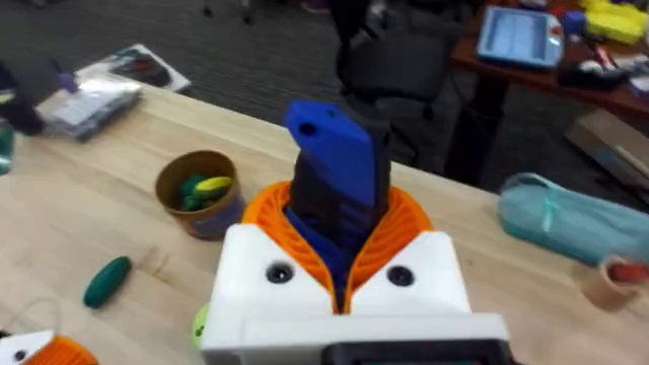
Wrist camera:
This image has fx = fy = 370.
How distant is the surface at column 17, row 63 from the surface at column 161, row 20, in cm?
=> 100.4 centimetres
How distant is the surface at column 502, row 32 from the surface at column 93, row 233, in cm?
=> 129.1 centimetres
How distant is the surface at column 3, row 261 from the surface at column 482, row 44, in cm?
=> 131.6 centimetres
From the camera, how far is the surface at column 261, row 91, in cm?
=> 227.7 centimetres
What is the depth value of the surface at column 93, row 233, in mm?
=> 669 millimetres
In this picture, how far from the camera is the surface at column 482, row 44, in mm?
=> 1186 millimetres
